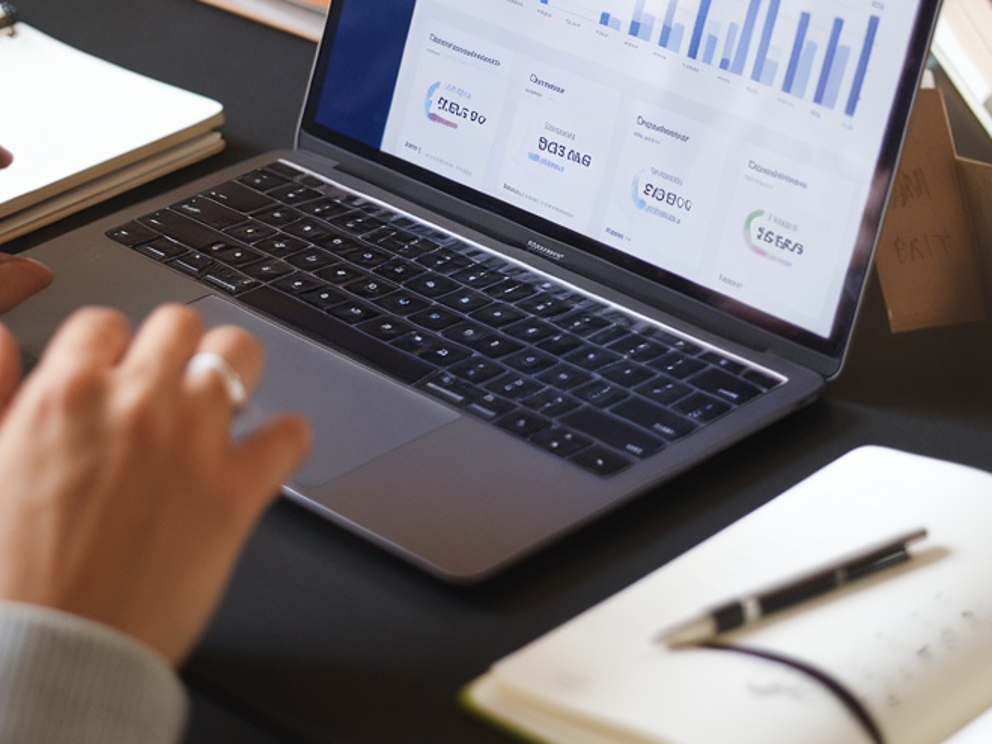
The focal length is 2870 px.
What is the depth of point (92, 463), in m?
0.96
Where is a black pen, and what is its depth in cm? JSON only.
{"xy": [791, 591], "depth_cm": 101.2}
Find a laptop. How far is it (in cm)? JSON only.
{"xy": [563, 143], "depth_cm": 122.6}
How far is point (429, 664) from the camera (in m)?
1.02
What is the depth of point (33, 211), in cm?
128.4
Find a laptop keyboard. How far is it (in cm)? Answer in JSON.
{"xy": [446, 317], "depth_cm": 118.7}
